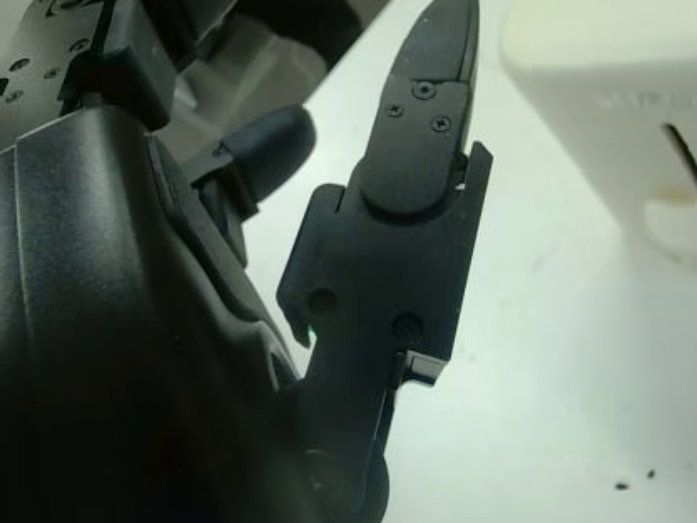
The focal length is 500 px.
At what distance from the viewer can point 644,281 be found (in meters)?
0.269

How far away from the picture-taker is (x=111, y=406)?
0.052m

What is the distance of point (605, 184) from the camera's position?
22.0 centimetres

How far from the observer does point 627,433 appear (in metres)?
0.247

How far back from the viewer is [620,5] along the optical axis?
0.516 ft

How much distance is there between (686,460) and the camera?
9.02 inches

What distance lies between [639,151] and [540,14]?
0.060 m

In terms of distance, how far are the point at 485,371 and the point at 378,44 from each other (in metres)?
0.375

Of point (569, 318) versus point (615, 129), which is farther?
point (569, 318)

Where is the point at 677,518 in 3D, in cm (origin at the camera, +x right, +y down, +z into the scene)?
(13.7, 10.7, 22.3)

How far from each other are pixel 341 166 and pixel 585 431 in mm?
306

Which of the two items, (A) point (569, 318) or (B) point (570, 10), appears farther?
(A) point (569, 318)

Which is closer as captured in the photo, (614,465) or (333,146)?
(614,465)

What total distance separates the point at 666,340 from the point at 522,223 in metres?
0.104

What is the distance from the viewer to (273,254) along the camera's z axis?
48.6 centimetres

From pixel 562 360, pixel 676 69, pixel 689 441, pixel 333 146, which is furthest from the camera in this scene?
pixel 333 146

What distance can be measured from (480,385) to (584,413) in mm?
56

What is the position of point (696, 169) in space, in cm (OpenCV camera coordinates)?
(12.2, -3.3, 18.5)

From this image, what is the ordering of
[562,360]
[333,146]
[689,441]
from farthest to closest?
1. [333,146]
2. [562,360]
3. [689,441]

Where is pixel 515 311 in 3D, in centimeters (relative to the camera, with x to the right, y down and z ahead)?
(9.8, 2.9, 30.6)

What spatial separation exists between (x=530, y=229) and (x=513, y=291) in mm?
41

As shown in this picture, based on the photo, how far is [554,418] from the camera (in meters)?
0.270

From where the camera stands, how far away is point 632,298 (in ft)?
0.883
